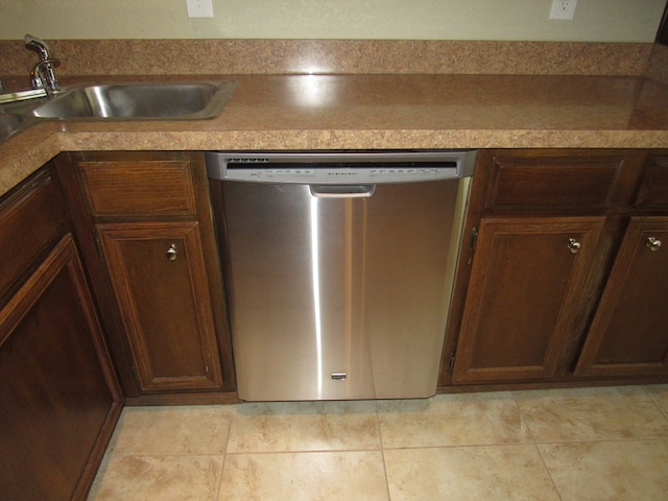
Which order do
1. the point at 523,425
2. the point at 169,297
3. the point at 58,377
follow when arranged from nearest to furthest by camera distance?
the point at 58,377 → the point at 169,297 → the point at 523,425

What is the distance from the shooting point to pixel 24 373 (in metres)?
0.89

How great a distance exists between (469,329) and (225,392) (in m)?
0.80

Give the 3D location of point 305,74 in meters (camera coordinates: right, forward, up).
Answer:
(-0.10, 1.54, 0.62)

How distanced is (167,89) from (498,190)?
42.5 inches

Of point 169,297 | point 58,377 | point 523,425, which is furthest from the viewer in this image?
point 523,425

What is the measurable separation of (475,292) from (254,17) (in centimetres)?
114

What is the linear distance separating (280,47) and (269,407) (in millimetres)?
1221

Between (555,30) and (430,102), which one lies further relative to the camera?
(555,30)

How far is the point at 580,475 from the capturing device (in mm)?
1281

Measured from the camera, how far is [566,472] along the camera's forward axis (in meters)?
1.29

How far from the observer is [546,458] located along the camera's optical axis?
1.33 m

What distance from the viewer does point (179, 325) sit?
1252mm

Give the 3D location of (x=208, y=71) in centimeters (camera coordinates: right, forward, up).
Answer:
(-44, 153, 62)

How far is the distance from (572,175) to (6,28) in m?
1.79

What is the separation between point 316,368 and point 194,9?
123cm

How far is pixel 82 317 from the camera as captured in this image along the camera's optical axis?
113 cm

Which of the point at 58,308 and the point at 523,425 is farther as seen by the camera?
the point at 523,425

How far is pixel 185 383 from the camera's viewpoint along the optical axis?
4.47 ft

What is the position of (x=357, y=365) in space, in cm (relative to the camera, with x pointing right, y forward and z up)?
(7, 134, -35)

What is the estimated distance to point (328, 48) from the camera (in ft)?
4.95

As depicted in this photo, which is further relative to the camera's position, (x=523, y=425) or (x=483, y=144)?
(x=523, y=425)

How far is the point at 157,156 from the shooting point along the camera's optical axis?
3.36ft
